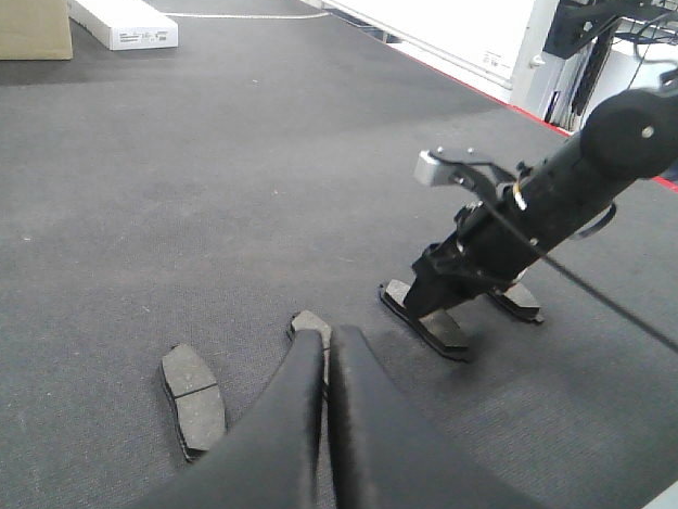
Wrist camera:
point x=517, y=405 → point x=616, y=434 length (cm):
7.9
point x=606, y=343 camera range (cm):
53.3
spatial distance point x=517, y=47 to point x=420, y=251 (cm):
68.0
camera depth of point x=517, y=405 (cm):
45.4
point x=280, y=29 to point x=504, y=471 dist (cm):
119.9
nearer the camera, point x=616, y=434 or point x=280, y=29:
point x=616, y=434
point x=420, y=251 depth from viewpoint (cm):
61.1
